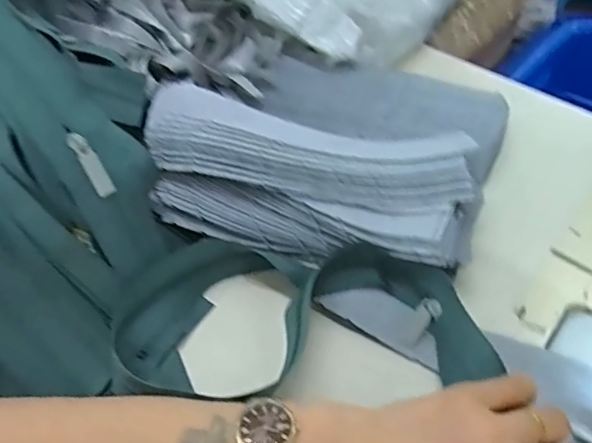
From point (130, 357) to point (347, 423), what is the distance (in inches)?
5.45

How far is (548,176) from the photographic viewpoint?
1.494 feet

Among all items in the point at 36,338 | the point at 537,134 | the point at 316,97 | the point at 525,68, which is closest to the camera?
the point at 36,338

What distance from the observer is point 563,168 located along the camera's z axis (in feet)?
1.512

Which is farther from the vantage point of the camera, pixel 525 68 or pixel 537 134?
pixel 525 68

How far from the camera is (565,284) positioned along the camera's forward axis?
0.375m

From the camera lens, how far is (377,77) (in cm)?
47.8

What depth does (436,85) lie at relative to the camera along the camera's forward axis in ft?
1.555

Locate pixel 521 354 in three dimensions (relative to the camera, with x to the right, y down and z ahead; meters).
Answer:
(0.144, 0.085, 0.331)

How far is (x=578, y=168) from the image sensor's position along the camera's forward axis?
1.508 feet

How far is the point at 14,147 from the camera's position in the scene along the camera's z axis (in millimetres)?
292

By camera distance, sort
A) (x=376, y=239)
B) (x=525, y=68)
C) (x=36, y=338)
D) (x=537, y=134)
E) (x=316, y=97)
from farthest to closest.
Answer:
(x=525, y=68)
(x=537, y=134)
(x=316, y=97)
(x=376, y=239)
(x=36, y=338)

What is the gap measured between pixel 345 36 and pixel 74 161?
0.876 ft

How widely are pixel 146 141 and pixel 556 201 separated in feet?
1.098

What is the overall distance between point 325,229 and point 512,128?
0.800 ft

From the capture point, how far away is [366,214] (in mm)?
350

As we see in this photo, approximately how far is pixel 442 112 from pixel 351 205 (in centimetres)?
14.8

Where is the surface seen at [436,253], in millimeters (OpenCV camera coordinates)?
(88, 20, 324)

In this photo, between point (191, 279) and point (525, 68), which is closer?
point (191, 279)

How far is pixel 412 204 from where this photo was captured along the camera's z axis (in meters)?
0.348

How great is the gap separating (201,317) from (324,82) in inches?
9.27

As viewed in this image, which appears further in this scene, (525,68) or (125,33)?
(525,68)

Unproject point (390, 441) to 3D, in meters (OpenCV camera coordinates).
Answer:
(0.045, 0.105, 0.247)
